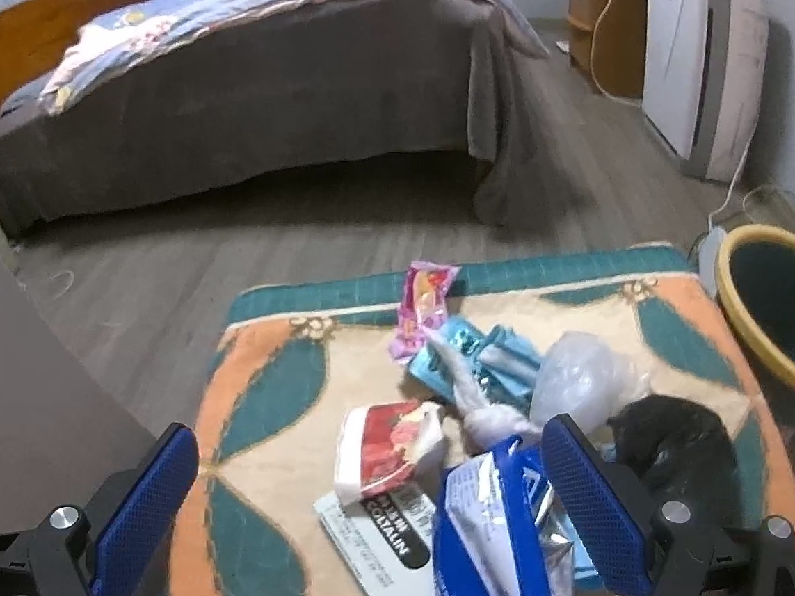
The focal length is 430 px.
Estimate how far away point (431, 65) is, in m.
0.704
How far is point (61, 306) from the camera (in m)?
0.935
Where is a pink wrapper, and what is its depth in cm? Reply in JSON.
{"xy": [423, 308], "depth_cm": 37.9}
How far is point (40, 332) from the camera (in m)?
0.251
